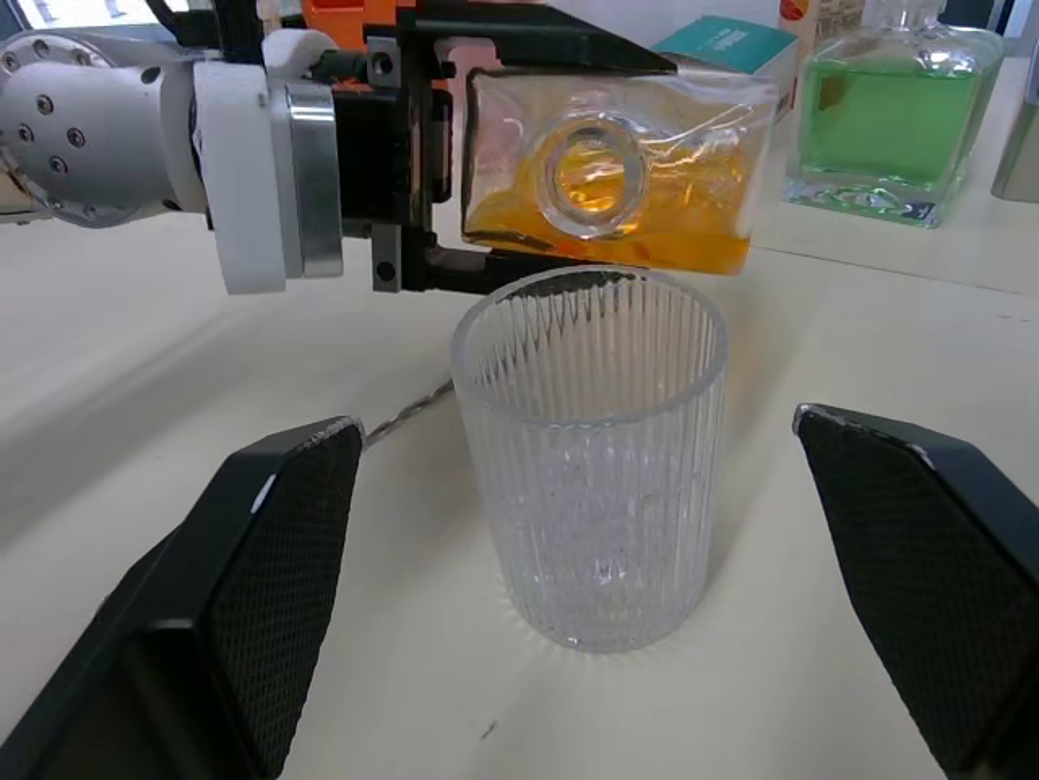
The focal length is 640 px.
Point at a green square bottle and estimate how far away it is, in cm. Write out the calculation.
Location: (896, 93)
Edges: (802, 89), (979, 122)
Size in pixels = √((979 − 802)² + (122 − 89)²) = 180 px
Actual size ≈ 9.5 cm
Distance from the camera = focal length × actual size ÷ size in pixels = 640 × 9.5 ÷ 180 = 33.8 cm
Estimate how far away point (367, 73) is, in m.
0.174
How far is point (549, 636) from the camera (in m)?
0.199
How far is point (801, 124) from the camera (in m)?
0.381
